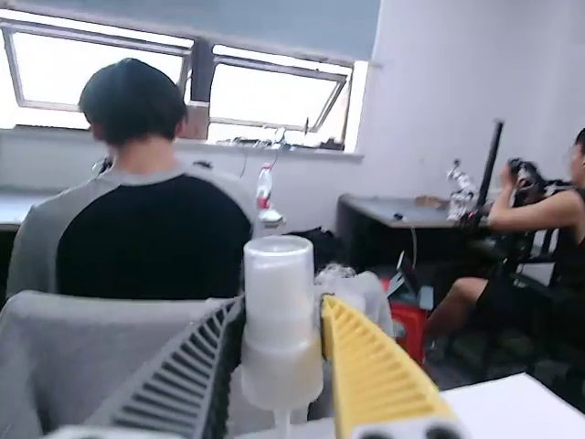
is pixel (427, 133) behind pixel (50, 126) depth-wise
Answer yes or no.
Yes

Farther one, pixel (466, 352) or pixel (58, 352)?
Pixel (466, 352)

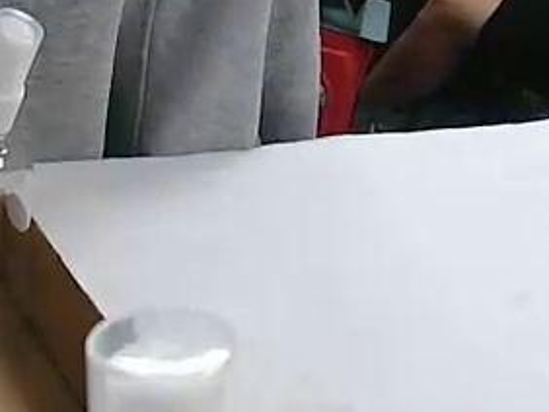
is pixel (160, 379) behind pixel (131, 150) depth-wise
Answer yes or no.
No

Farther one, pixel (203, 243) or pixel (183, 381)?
Pixel (203, 243)

